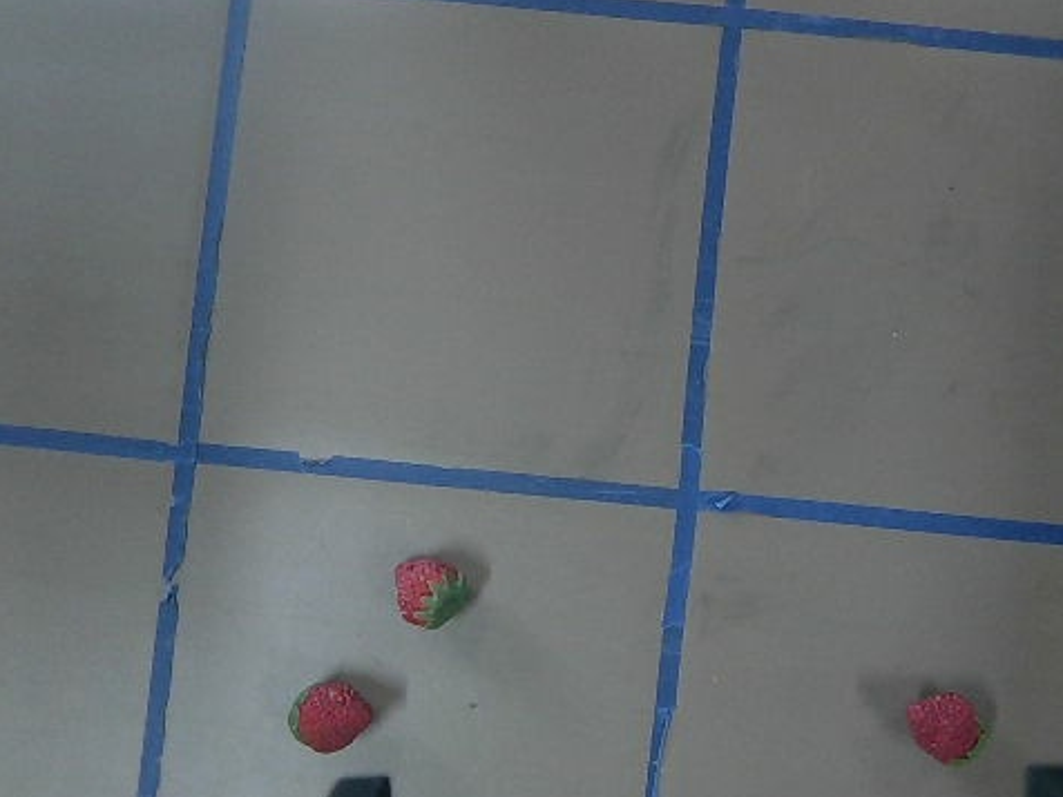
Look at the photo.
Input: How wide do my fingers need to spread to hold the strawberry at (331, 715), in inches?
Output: approx. 1.2 inches
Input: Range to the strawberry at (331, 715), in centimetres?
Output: approx. 47.8 centimetres
